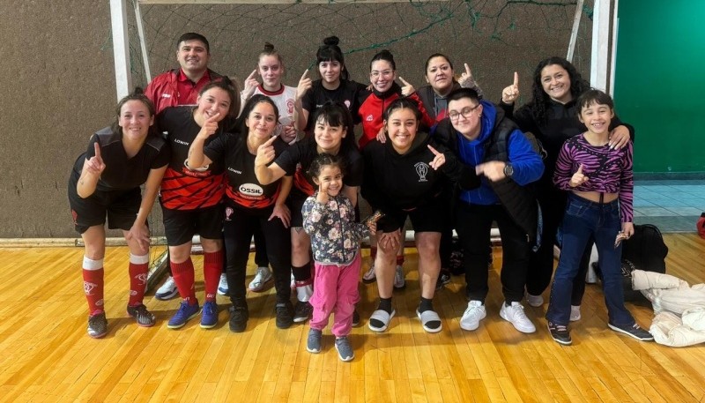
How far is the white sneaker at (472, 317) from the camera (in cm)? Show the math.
Opposite edges: (480, 301), (466, 330)
Real span parallel to the image plane ≈ 16.4 cm
Span in the image = √((480 - 466)² + (330 - 301)²) = 32 px
Focal length ≈ 500 px
Depth = focal length · real span / span in the image = 500 · 16.4 / 32 = 256.2 cm
